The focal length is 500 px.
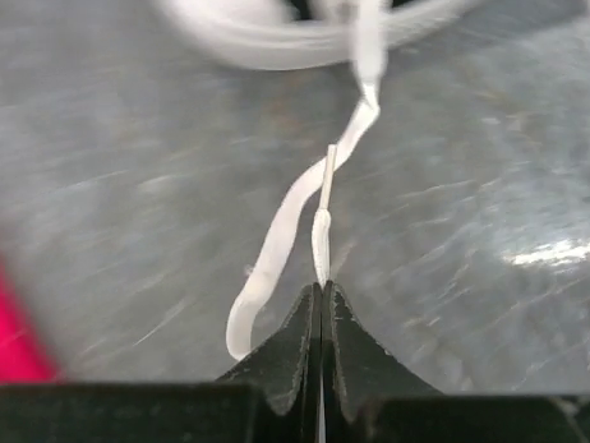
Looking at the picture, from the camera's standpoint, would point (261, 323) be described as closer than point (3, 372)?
Yes

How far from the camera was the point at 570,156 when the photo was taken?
17.1cm

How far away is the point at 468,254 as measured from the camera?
0.186 meters

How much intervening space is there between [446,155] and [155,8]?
0.447 feet

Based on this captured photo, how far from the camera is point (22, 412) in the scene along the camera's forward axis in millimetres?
33

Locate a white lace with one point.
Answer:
(326, 201)

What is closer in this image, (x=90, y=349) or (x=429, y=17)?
(x=429, y=17)

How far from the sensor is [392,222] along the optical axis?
0.194 m

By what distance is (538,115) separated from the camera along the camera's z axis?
0.173 meters

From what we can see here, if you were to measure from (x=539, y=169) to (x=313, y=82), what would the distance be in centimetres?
9.1

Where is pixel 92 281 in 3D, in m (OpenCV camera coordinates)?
(-0.095, 0.028, 0.240)

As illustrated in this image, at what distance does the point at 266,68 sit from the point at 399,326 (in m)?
0.112

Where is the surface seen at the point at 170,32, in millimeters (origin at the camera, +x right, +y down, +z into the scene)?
(-52, -79, 215)

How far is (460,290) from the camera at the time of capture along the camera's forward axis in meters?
0.188

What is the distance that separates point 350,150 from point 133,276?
115 millimetres

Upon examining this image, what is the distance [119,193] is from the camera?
9.10 inches

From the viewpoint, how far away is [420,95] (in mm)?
186

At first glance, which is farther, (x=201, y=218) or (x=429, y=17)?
(x=201, y=218)
